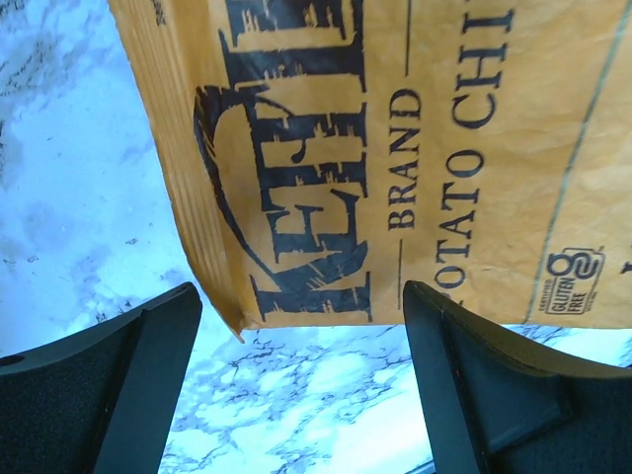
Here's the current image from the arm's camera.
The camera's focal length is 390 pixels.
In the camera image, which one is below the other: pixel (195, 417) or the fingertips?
In the camera image, pixel (195, 417) is below the fingertips.
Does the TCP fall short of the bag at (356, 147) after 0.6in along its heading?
Yes
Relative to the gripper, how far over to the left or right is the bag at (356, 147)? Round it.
Best guess: 0.02m right.
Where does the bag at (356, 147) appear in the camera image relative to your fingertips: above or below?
The bag at (356, 147) appears above the fingertips in the camera image.
